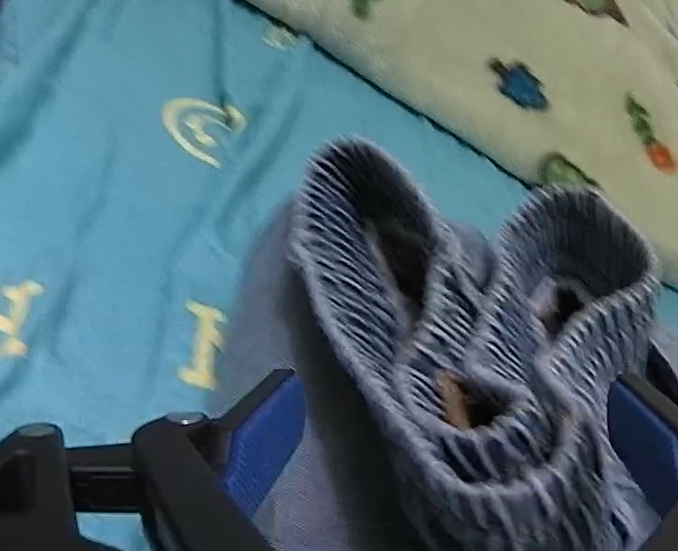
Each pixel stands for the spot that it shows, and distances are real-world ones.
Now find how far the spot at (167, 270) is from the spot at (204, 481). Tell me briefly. Around 23.8 centimeters, point to point.
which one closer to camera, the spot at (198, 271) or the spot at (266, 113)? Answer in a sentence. The spot at (198, 271) is the nearer one.
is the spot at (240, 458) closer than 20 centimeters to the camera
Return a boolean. True
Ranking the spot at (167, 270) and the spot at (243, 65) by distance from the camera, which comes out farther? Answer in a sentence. The spot at (243, 65) lies farther out.
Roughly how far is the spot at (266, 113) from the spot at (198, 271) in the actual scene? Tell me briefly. Straight line: 16.4 centimeters.
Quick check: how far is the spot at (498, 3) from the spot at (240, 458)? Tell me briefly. About 55.2 centimeters, straight-line.
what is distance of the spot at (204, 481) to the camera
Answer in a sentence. I'd estimate 8.7 centimeters.
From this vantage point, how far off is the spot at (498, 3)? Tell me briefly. 56.2 centimeters from the camera.
